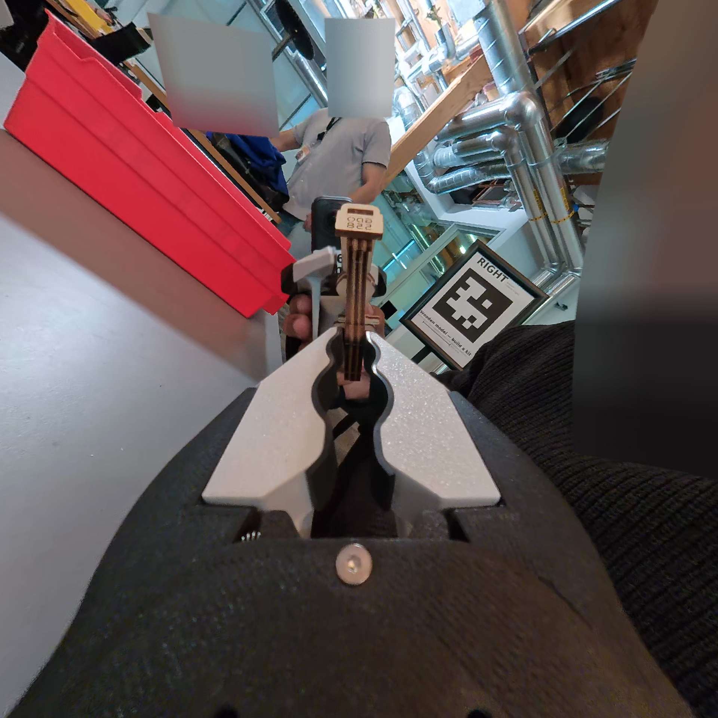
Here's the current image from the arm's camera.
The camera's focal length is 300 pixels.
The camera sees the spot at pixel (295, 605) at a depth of 45 mm.
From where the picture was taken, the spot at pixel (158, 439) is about 163 mm away.
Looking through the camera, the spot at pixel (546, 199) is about 2431 mm away.
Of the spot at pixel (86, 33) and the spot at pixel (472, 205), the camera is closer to the spot at pixel (86, 33).
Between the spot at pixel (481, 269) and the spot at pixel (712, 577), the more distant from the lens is the spot at pixel (481, 269).
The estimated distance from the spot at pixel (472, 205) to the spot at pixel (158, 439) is 4540 mm.
